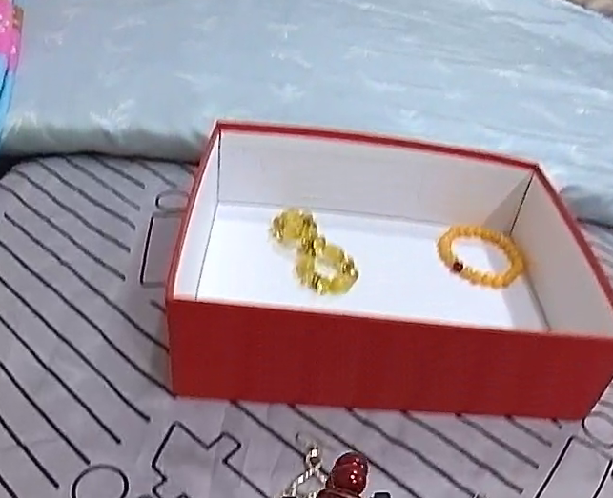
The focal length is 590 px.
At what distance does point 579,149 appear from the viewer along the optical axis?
521 millimetres

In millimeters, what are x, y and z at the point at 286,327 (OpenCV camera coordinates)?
(-9, 33, 249)

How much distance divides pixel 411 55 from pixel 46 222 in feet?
1.475

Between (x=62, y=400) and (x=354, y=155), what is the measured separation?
0.247m

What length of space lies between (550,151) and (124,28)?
0.472 m

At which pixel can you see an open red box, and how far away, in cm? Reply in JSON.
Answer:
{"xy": [399, 362], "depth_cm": 26.3}

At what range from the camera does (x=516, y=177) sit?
41.0 cm

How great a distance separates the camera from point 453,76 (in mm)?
616

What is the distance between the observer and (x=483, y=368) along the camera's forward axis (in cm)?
26.6

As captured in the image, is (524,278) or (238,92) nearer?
(524,278)

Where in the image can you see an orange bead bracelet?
(480, 257)

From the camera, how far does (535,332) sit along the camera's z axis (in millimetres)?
251

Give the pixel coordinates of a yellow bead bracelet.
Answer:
(313, 252)

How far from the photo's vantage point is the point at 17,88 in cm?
47.9

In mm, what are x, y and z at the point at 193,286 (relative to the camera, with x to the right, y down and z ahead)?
(-62, 19, 316)

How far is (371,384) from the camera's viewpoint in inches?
10.78

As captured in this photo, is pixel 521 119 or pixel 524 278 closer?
pixel 524 278

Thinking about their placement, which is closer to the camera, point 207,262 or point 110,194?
point 207,262

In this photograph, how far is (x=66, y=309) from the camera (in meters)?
0.318

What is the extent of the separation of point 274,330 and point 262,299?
0.093 m
